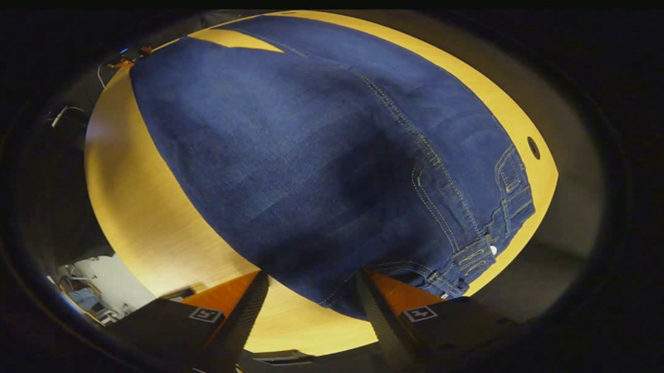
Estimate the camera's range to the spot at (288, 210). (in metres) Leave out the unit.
0.120
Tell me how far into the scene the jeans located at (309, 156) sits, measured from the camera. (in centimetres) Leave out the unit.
11.9
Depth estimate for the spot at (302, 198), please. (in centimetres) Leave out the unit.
12.1
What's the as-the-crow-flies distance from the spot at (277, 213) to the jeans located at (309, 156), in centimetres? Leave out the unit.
4.8
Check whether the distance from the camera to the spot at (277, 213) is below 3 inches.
No.
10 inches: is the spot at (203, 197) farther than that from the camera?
No.
